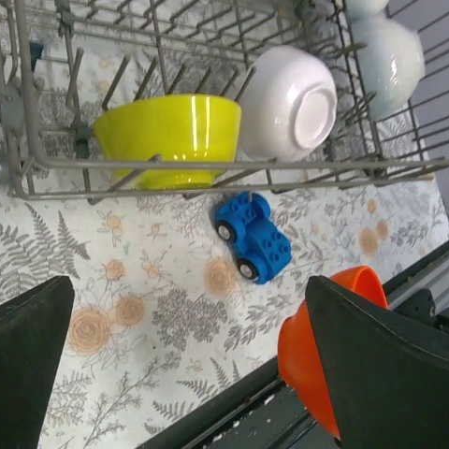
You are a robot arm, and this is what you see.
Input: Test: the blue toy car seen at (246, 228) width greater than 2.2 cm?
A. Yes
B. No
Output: A
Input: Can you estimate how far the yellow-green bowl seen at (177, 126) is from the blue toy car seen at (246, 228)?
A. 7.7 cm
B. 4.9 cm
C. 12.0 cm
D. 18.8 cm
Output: D
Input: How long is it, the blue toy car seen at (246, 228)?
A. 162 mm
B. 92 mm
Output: B
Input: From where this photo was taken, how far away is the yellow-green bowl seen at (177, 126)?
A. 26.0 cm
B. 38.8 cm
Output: A
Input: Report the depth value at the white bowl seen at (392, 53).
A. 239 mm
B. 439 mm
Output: B
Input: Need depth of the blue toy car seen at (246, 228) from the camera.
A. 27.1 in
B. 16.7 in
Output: B
